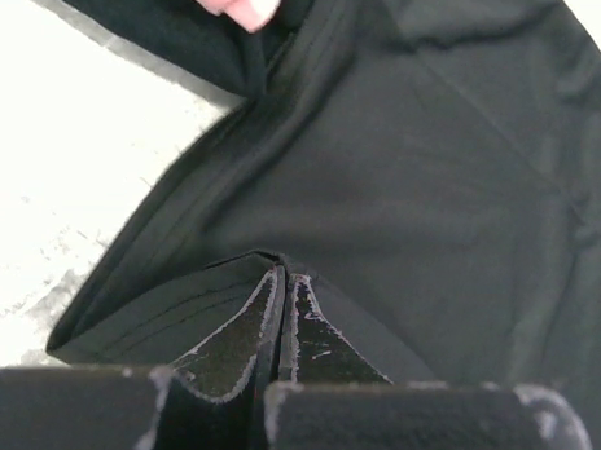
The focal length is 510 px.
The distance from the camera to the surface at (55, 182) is 21 cm.
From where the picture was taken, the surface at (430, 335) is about 31 cm away.
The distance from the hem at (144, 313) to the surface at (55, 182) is 7 cm.
